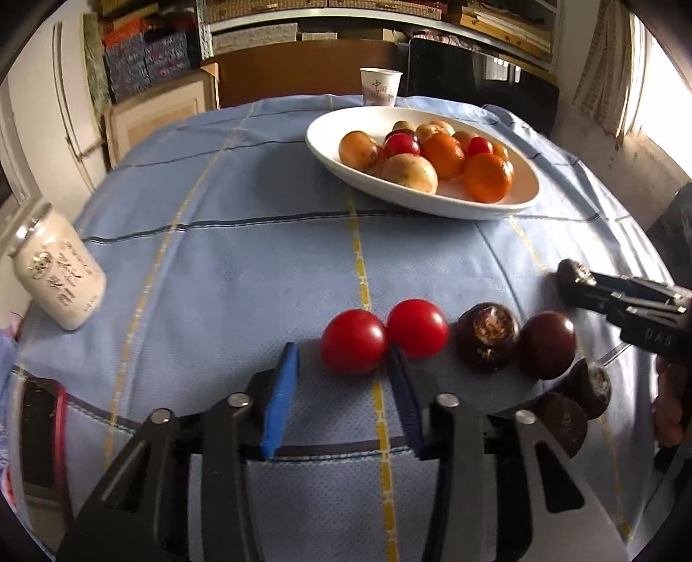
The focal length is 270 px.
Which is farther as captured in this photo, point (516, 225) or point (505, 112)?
point (505, 112)

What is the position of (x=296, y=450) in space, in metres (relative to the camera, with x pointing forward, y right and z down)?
(0.104, -0.021, 0.076)

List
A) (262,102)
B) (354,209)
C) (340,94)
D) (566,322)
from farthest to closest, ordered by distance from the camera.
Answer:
(340,94)
(262,102)
(354,209)
(566,322)

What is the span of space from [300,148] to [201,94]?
3.400 ft

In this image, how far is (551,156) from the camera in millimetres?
355

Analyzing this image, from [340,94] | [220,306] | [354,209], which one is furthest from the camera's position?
[340,94]

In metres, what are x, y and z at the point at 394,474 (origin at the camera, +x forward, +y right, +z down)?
(0.097, 0.024, 0.086)

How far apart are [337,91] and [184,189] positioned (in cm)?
108.9

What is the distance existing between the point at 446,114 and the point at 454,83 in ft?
2.658

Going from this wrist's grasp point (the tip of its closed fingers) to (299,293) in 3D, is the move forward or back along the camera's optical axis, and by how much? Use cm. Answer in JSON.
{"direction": "forward", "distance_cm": 2.9}

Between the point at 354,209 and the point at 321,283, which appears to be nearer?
the point at 321,283

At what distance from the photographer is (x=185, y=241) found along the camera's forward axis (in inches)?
7.39

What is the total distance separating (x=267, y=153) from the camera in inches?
11.01

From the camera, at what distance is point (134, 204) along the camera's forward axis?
22.5cm

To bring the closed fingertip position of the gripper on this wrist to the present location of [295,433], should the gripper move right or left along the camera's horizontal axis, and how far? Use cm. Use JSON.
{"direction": "left", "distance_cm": 2.2}

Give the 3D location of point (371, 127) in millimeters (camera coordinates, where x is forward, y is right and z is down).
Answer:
(301, 38, -205)

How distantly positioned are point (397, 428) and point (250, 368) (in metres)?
0.080

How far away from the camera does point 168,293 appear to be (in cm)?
15.7

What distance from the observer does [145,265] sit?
17.2cm

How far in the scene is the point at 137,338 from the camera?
0.134 metres

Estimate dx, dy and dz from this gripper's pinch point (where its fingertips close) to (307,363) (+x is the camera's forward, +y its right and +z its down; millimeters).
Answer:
(2, -18, 6)

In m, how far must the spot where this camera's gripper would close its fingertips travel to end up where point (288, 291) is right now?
0.054

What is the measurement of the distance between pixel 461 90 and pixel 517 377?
134.5cm

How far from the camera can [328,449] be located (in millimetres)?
105

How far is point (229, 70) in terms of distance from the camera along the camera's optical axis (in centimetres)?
81.9

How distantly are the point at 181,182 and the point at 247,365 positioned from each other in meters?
0.239

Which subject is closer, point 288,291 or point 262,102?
point 288,291
